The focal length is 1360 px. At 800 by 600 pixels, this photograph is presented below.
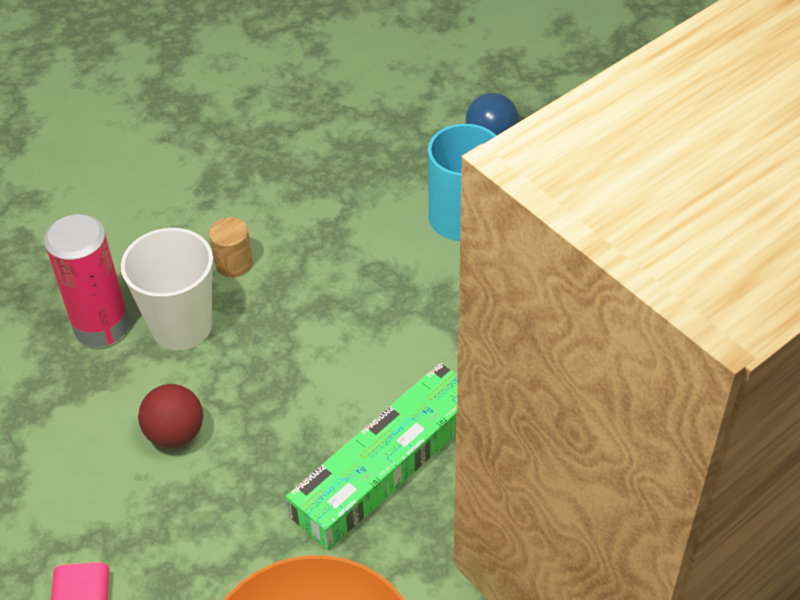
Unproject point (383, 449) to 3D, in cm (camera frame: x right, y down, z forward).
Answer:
(-1.4, 12.8, 115.8)

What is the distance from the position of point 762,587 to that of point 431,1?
2.852 ft

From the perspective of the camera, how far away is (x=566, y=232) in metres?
0.727

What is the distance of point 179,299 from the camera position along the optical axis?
1206 millimetres

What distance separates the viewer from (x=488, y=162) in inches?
30.01

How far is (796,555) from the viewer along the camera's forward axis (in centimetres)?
99.2

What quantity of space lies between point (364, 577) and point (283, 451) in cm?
16.2

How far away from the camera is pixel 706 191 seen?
2.444 feet

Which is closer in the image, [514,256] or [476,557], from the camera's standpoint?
[514,256]

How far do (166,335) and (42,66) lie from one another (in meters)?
0.457

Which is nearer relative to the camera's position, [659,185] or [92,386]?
[659,185]

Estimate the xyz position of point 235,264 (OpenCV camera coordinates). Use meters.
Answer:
(-0.160, -0.035, 1.319)

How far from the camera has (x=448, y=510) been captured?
115.9 centimetres

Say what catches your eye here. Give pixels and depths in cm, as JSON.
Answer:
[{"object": "cup", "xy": [171, 272], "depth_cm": 128.1}, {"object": "box", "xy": [377, 459], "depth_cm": 115.1}]

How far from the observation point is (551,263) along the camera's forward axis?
2.456 feet

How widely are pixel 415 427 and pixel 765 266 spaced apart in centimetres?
51.2

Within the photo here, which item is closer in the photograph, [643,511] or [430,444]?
[643,511]

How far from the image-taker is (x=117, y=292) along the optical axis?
4.090ft
